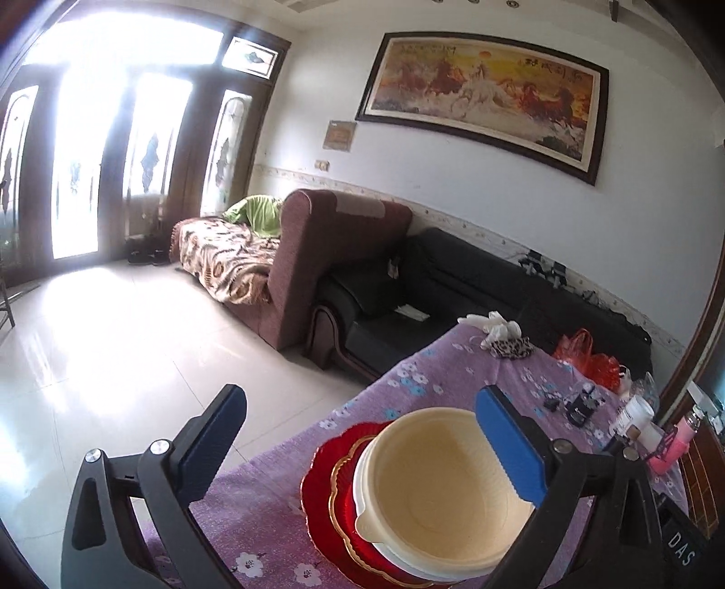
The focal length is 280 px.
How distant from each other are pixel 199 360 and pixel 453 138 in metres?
2.176

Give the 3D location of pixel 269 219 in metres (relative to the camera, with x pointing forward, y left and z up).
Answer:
(2.299, 0.813, 0.767)

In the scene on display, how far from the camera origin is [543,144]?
1.303 meters

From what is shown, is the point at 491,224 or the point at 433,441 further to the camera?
the point at 491,224

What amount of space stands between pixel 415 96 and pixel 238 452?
2.544 metres

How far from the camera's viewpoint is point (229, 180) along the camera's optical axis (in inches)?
105.98

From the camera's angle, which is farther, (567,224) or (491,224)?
(491,224)

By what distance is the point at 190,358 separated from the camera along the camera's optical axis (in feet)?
4.313

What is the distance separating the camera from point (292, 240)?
4.219 feet

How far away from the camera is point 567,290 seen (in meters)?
1.426

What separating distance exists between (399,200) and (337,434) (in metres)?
1.985

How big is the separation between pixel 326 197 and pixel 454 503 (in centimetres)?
129.1

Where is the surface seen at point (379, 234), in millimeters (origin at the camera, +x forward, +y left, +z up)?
(1678, -111, 443)

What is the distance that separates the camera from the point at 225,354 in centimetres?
144.5

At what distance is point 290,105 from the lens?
94.75 inches

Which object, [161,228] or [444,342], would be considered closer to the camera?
[444,342]

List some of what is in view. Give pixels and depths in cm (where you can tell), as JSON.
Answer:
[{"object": "green cushion", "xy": [258, 213], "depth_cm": 230.7}, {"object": "patterned throw", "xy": [222, 263], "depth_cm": 166.0}, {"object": "red plate", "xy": [326, 480]}, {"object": "cream bowl", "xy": [447, 490], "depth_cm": 19.1}]

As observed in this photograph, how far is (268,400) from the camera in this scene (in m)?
1.265
